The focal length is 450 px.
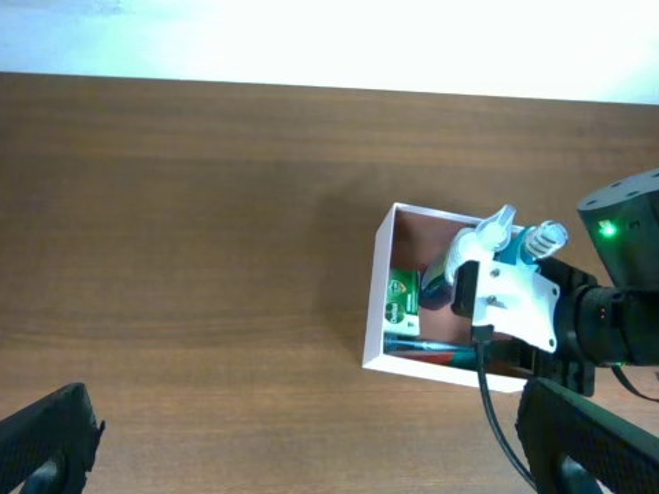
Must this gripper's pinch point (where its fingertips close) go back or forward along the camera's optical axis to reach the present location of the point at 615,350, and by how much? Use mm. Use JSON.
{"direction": "forward", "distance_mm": 216}

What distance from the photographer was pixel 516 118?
0.76 m

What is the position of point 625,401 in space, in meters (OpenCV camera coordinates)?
(0.387, 0.202, 0.591)

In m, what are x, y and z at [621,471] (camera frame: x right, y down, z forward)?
(0.044, 0.034, 0.068)

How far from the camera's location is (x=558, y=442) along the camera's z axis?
8.4cm

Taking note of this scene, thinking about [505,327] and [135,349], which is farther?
[135,349]

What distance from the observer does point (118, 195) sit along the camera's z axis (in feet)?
1.99

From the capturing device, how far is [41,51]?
63.4cm

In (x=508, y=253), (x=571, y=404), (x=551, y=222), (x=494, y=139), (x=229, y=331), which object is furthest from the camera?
(x=494, y=139)

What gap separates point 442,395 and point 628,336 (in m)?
0.29

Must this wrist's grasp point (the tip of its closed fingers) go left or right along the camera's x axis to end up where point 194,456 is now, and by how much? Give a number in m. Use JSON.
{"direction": "left", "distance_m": 0.148}

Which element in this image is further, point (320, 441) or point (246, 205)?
point (246, 205)

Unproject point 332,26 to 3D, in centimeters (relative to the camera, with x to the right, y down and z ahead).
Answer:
(0.4, -31.1, 62.8)

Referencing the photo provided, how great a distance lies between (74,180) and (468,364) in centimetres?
57.8

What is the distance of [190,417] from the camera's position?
508 mm

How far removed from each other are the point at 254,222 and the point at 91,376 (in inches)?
10.91

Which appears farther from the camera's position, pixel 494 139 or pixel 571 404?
pixel 494 139

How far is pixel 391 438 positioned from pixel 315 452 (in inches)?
3.67

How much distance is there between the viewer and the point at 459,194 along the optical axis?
68.5cm

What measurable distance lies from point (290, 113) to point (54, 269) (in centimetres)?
40.5

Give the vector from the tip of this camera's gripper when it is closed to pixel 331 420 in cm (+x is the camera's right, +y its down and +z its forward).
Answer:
(0.6, 17.3, 43.5)

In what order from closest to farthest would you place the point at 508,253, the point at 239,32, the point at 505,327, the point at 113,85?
the point at 505,327, the point at 508,253, the point at 239,32, the point at 113,85

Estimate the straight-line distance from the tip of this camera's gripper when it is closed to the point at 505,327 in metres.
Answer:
0.28

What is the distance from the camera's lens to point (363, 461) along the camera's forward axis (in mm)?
517

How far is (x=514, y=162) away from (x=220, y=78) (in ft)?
1.61

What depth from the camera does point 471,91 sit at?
769 millimetres

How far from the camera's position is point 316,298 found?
0.59 meters
